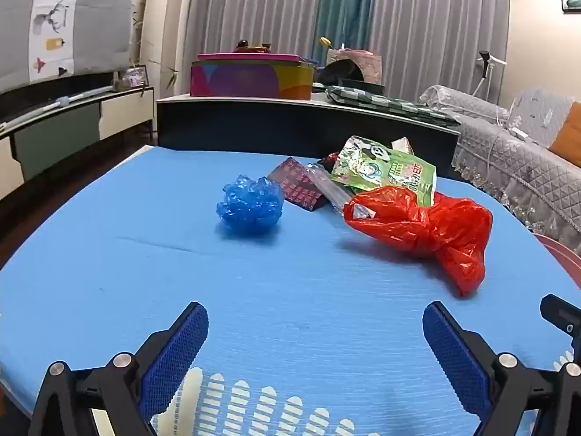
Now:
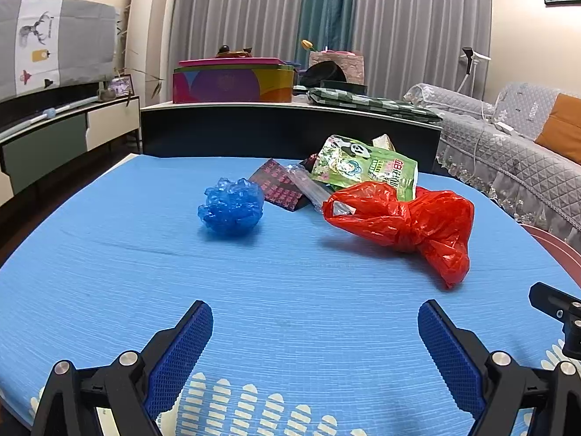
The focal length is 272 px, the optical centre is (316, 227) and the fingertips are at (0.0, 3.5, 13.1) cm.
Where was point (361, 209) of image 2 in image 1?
[381, 213]
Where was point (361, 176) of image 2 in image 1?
[381, 179]
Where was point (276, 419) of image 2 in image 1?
[295, 422]
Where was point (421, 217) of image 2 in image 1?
[440, 224]
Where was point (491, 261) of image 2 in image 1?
[505, 270]
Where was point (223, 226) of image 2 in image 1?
[242, 224]
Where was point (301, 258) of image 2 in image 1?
[319, 260]
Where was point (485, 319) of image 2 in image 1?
[497, 327]
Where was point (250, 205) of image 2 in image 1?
[270, 205]
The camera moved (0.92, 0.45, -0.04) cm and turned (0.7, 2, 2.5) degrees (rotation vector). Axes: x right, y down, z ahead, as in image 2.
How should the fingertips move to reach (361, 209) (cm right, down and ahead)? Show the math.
Match in image 1: (381, 213)
Lens distortion: small
With the camera's turn undone = (381, 213) rotated by (-0.7, -2, -2.5) degrees = (370, 214)
Parallax in x = 370 − 361 = 9 px, too small to triangulate
Depth by eye ≈ 24.1 cm
Right of the camera = (x − centre x) × depth / focal length = (361 − 316) × 24.1 / 272 = 4.0 cm
Down from the camera = (y − centre y) × depth / focal length = (209 − 227) × 24.1 / 272 = -1.6 cm
Offset = (right, down, depth) − fingertips = (4.0, -1.6, 24.1) − (0.0, 3.5, 13.1) = (4.0, -5.1, 11.0) cm
Is that point where the fingertips would close? no
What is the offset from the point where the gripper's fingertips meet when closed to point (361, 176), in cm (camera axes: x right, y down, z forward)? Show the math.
Match in image 1: (381, 179)
Lens distortion: small
With the camera's turn undone = (381, 179) rotated by (-0.7, -2, -2.5) degrees = (369, 180)
Parallax in x = 369 − 361 = 8 px, too small to triangulate
Depth by eye ≈ 29.7 cm
Right of the camera ≈ 5.0 cm
Down from the camera ≈ -5.7 cm
Offset = (right, down, depth) − fingertips = (5.0, -5.7, 29.7) − (0.0, 3.5, 13.1) = (5.0, -9.2, 16.6) cm
Is that point where the fingertips would close? no
